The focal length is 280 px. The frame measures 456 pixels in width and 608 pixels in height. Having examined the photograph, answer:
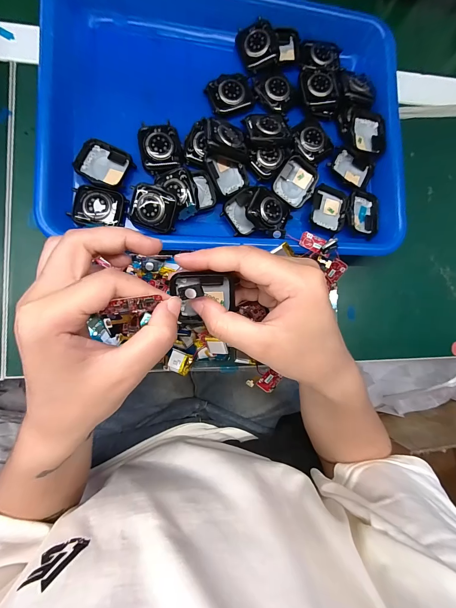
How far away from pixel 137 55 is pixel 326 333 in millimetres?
303

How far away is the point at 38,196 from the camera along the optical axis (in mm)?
217

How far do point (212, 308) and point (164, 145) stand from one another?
16.9 cm

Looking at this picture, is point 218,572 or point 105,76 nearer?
point 218,572

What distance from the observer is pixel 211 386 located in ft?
1.351

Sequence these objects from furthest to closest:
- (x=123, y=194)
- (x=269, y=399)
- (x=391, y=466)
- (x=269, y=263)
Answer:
(x=269, y=399), (x=391, y=466), (x=123, y=194), (x=269, y=263)

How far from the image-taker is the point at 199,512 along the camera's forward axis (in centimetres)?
22.0

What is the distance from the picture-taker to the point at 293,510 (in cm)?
23.0

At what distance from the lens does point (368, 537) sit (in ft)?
0.622

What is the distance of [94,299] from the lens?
5.61 inches

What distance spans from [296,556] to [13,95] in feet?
1.436

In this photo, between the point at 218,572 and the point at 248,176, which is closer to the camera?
the point at 218,572

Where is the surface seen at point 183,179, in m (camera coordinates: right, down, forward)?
(-0.038, -0.109, 0.243)

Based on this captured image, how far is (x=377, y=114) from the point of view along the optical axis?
282mm

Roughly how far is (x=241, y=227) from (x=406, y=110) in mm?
264

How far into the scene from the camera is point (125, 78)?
25.6cm

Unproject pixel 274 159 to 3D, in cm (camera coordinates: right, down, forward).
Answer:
(4.4, -13.7, 26.5)

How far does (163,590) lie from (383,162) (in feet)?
1.266

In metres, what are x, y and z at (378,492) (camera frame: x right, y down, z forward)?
(0.134, 0.167, 0.248)

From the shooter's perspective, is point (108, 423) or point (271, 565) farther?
point (108, 423)

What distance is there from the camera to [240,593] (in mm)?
166

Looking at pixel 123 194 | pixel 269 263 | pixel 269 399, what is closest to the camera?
pixel 269 263

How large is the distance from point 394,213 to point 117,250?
26.1cm
